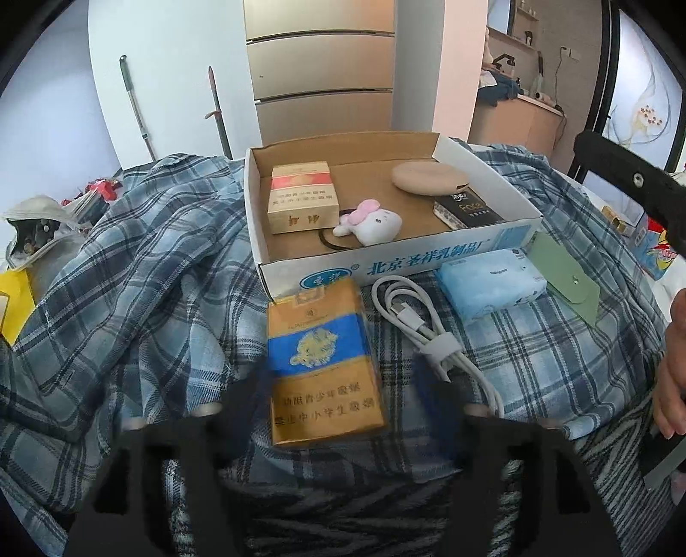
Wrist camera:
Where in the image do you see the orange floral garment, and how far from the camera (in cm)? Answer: no orange floral garment in this image
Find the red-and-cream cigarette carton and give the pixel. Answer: 302,197
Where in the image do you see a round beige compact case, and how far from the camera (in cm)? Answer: 429,178, 22.1 cm
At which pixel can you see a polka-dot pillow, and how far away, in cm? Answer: not in frame
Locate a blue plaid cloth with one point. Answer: 142,309
